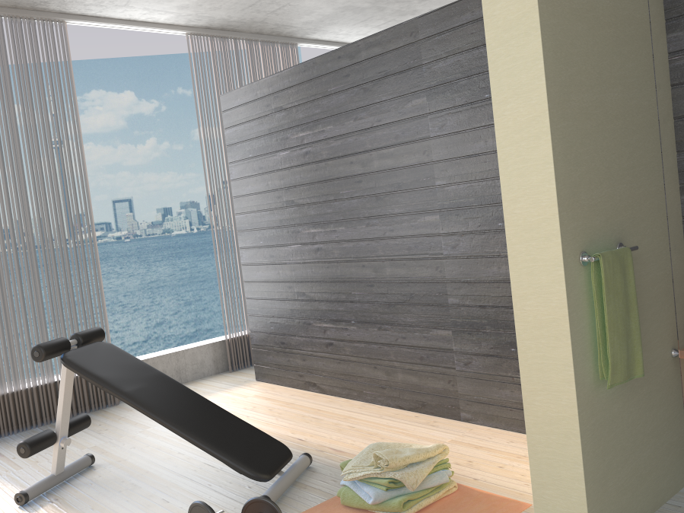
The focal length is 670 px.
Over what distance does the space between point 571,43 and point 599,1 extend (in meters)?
0.26

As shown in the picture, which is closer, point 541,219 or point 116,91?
point 541,219

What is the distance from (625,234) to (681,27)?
0.78 metres

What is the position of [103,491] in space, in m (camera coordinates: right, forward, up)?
(-1.14, 3.24, -1.12)

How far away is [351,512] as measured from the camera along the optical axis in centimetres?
268

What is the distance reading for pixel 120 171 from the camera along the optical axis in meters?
32.7

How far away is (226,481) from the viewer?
318 cm

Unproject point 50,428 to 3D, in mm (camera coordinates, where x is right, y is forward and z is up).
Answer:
(-1917, 4487, -1129)

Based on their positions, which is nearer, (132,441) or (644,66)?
(644,66)

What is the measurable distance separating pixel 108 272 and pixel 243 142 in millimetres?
29968

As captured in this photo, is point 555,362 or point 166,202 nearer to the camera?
point 555,362

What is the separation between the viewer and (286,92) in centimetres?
437

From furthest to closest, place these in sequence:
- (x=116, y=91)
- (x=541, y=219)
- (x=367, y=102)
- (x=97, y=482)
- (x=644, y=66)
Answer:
(x=116, y=91), (x=367, y=102), (x=97, y=482), (x=644, y=66), (x=541, y=219)

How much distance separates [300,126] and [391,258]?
1108mm

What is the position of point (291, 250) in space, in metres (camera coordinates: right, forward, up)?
(-0.34, 4.56, 0.04)

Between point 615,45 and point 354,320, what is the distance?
2339 millimetres

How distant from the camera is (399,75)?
3.62m

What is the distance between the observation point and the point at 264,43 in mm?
5804

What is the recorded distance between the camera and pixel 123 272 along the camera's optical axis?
32956 mm

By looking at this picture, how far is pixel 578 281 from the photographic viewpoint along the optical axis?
6.86 feet

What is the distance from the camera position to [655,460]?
2.40 m

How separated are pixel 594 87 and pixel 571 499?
52.2 inches

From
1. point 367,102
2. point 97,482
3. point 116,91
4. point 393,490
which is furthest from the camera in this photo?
point 116,91
